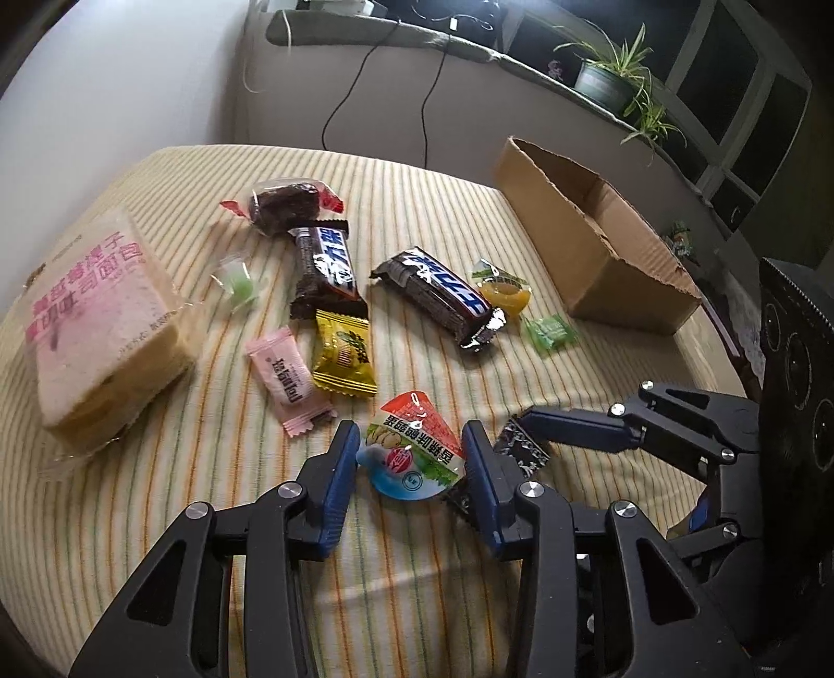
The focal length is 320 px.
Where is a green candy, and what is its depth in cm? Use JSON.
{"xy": [550, 331], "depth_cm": 20.1}
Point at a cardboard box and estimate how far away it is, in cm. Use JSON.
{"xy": [589, 245], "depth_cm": 20.3}
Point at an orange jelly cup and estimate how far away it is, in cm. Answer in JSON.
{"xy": [506, 292], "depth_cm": 19.4}
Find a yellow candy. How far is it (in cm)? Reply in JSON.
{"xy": [344, 355], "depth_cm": 13.2}
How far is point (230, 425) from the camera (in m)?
0.11
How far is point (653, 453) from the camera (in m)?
0.10
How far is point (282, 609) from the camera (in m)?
0.04
